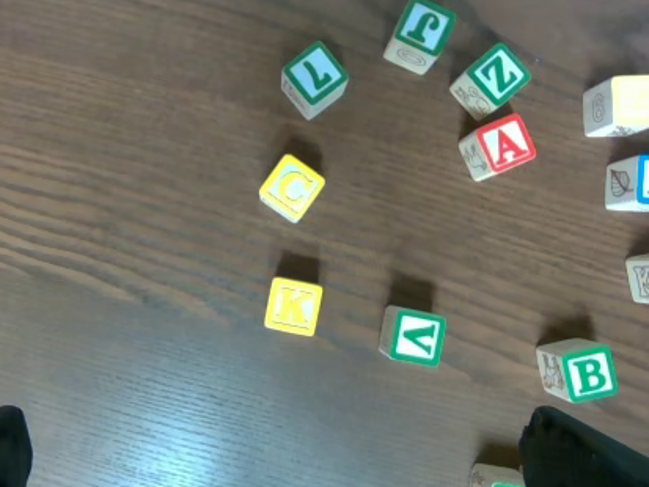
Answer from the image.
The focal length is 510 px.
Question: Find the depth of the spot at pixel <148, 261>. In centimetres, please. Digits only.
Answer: 32.3

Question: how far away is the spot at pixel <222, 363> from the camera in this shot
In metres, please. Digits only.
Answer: 0.325

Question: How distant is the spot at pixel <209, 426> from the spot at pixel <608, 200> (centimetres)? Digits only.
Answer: 30.0

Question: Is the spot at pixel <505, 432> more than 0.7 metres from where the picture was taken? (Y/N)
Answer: N

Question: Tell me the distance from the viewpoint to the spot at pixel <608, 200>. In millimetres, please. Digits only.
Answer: 355

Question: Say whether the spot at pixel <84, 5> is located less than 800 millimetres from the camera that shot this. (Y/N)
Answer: Y

